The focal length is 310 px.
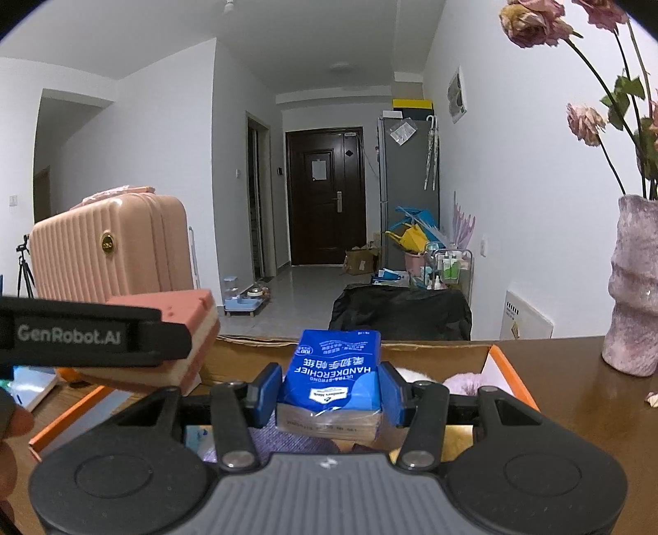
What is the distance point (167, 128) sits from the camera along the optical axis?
7.377ft

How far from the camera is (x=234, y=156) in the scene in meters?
2.76

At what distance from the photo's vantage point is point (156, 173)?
7.827ft

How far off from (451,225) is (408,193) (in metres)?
0.62

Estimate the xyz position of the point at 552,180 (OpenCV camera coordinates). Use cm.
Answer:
(74.4, -39.1, 76.9)

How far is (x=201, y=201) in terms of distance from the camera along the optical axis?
7.983 ft

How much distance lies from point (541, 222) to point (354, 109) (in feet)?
13.00

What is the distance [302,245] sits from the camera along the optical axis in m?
4.71

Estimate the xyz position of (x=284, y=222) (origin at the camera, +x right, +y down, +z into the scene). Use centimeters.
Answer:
(-68.1, -112.8, 447.9)

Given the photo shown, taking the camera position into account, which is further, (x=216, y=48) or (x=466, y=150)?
(x=216, y=48)

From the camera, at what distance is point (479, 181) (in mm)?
1516

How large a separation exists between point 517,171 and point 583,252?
56.1 cm

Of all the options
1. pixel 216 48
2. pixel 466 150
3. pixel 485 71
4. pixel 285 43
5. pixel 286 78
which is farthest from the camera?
pixel 286 78

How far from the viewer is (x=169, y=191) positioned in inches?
95.53

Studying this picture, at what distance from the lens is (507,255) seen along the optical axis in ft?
4.00

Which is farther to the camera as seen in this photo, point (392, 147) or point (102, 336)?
point (392, 147)

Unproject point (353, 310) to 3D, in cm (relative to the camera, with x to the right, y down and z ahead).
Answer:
(8.6, 4.8, 111.1)

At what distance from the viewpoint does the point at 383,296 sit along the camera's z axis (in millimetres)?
1107

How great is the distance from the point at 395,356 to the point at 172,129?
9.715ft

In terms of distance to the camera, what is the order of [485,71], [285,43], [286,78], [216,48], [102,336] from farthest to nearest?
1. [286,78]
2. [285,43]
3. [216,48]
4. [485,71]
5. [102,336]

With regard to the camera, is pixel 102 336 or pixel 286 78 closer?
pixel 102 336

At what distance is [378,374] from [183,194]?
282.0cm

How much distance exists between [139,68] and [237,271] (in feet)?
8.51
